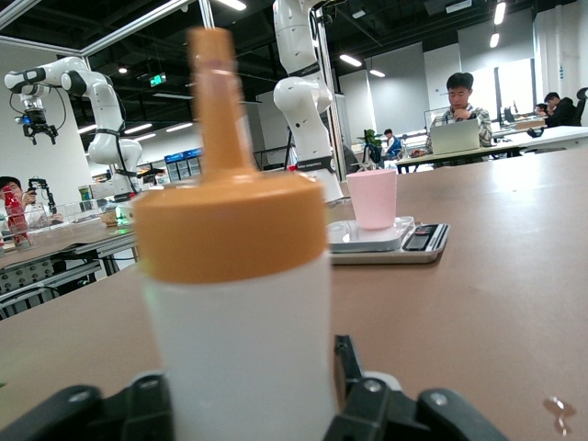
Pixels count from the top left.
Q: which way to nudge the arm for the cup seen at (371, 197), left or right
Return JSON.
A: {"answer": "right"}
Q: Let me know the depth of the scale seen at (413, 243). Give it in cm. Return JSON.
A: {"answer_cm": 48.5}
Q: Which direction along each gripper axis, and how far, to get the fingertips on the bottle seen at (239, 322)? Give it in cm. Return JSON. Use signs: + is right and up and forward.
A: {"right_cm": -0.5, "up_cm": 4.1, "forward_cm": -6.4}
Q: camera to the cup seen at (371, 197) distance pls
Give it in cm. Return JSON.
A: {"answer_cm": 51.4}
Q: How far is the scale seen at (413, 243) displaced sideways from the gripper fingers? Give it in cm. Return JSON. Positive means right.
A: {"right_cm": 17.4}
Q: For the cup seen at (371, 197), give the up-or-down offset from the gripper's boresight in the wrist image. Give it in cm. Return JSON. Positive means up.
A: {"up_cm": 5.4}
